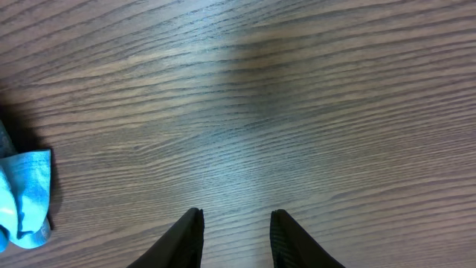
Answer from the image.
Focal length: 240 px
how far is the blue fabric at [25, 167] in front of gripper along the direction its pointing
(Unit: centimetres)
10.8 centimetres
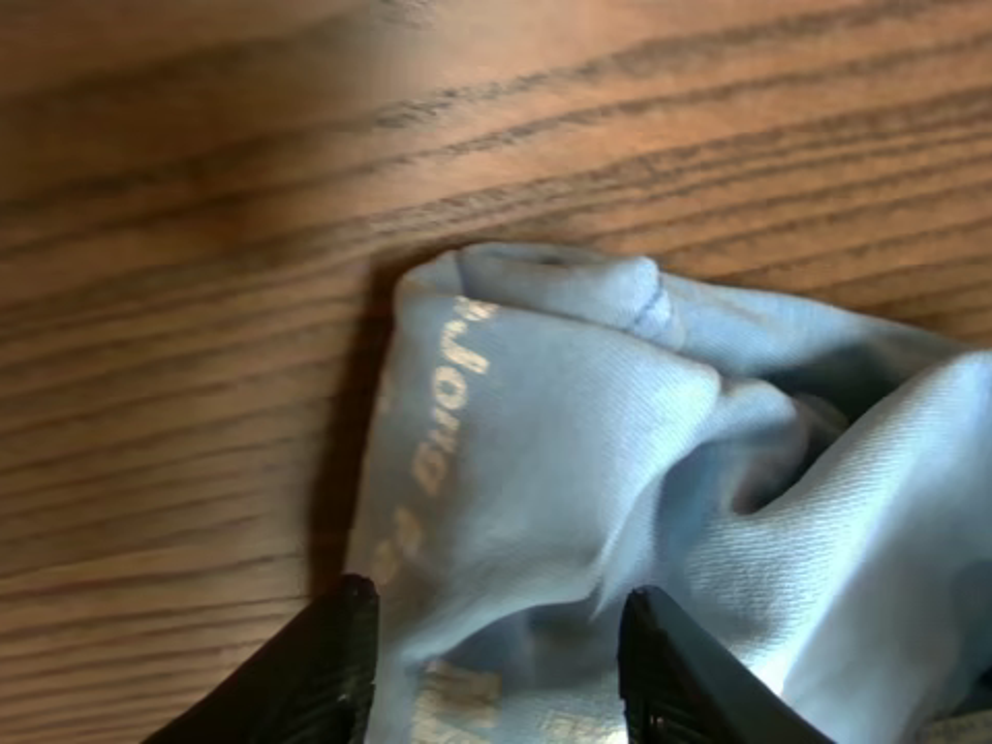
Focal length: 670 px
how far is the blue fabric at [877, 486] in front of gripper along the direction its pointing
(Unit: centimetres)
4.1 centimetres
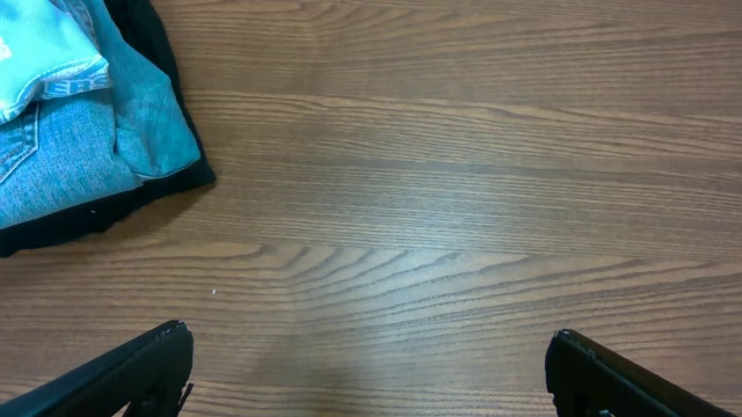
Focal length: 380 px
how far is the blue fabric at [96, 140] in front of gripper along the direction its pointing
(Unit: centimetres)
16.6 centimetres
